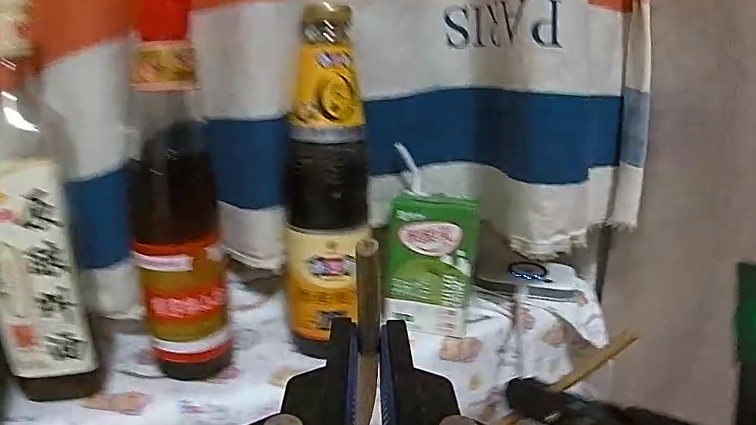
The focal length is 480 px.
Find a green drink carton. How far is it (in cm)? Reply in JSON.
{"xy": [431, 252], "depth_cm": 36.6}
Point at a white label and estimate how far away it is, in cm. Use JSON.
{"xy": [16, 203], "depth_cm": 22.6}
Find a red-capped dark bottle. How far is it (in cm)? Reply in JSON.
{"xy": [177, 252], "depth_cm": 28.2}
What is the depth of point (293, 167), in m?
0.315
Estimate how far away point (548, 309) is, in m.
0.419
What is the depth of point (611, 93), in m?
0.379
